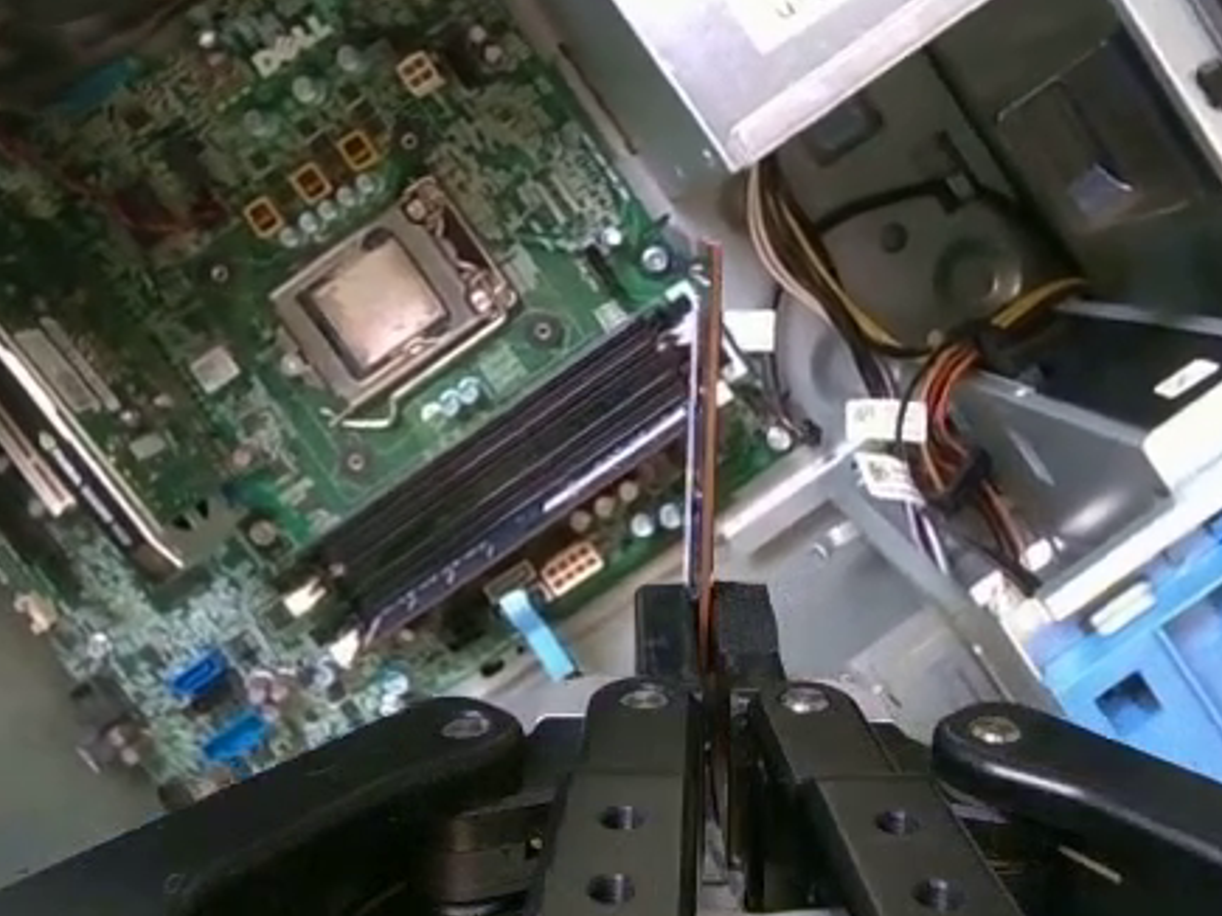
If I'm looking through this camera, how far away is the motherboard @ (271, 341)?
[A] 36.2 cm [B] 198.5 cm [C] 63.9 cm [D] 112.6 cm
A
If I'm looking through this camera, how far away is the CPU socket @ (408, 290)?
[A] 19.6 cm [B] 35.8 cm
B
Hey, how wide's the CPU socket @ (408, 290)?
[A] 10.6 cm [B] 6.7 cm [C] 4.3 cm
B
